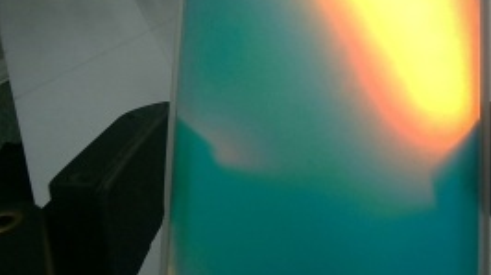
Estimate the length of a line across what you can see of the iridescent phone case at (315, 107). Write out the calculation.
Actual size: about 6.4 cm
Opposite edges: (172, 107), (482, 107)
Size in pixels = 482 - 172 = 310 px
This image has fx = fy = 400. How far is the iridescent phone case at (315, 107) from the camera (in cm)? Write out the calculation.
Depth = focal length * actual size / size in pixels = 400 * 6.4 / 310 = 8.3 cm
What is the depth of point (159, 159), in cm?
8.1
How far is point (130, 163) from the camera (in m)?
0.069
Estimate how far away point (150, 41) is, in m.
0.292
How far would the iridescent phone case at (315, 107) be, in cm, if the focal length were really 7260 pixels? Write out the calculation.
Depth = focal length * actual size / size in pixels = 7260 * 6.4 / 310 = 149.9 cm
